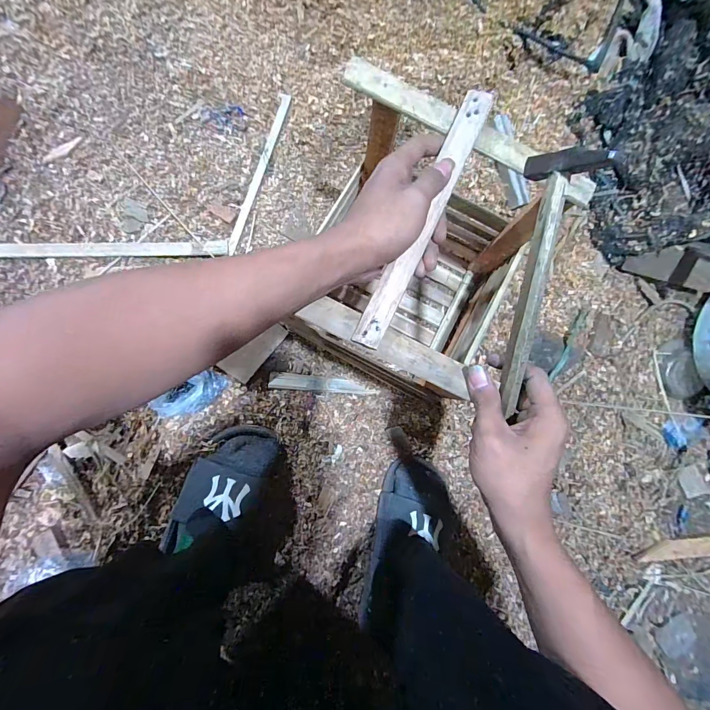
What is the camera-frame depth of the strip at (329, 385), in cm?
55.2
